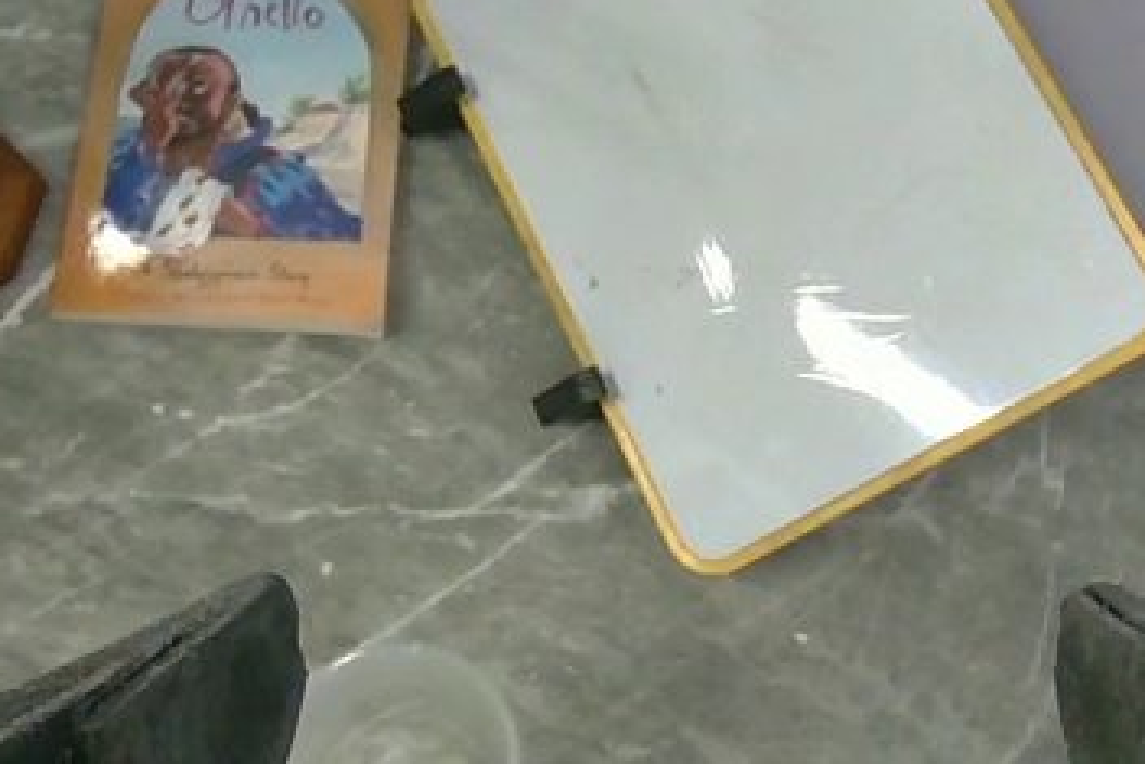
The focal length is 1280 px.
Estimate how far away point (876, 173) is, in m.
0.486
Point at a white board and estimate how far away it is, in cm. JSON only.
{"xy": [821, 216], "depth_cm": 49.2}
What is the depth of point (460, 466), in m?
0.521
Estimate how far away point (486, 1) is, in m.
0.544
